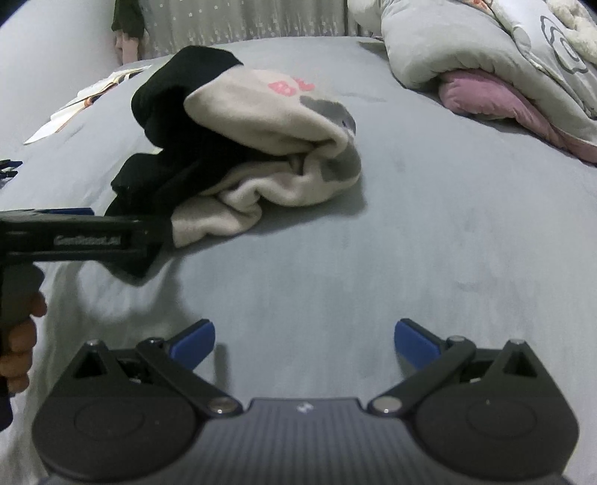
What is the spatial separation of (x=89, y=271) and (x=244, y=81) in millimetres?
212

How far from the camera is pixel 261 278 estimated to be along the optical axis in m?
0.191

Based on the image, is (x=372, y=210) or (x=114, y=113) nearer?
(x=372, y=210)

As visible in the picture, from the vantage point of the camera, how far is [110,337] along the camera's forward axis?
16.0 centimetres

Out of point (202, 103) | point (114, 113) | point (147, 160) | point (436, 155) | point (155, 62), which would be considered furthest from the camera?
point (155, 62)

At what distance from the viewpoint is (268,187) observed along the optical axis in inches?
7.91

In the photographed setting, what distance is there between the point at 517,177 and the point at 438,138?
0.389ft

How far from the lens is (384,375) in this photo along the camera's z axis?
0.143 meters

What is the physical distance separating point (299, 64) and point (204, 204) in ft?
1.925

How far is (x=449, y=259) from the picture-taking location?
0.632 ft

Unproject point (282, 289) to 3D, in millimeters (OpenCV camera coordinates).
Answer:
(-15, 21, 184)

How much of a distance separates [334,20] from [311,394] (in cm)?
242.4

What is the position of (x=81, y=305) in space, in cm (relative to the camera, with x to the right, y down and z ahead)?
(-19.0, 4.1, 17.6)

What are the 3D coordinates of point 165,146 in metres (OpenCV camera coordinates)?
(-0.109, -0.087, 0.185)

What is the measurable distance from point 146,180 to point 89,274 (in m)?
0.108

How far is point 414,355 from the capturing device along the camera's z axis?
11.0 cm

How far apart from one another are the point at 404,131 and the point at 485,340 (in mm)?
284

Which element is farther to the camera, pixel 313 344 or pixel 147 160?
pixel 147 160

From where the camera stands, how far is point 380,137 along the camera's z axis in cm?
31.1

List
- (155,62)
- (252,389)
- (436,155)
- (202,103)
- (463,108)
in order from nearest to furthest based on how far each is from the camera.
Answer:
1. (252,389)
2. (202,103)
3. (436,155)
4. (463,108)
5. (155,62)

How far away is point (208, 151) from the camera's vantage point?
7.61 inches

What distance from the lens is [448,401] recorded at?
0.172 ft
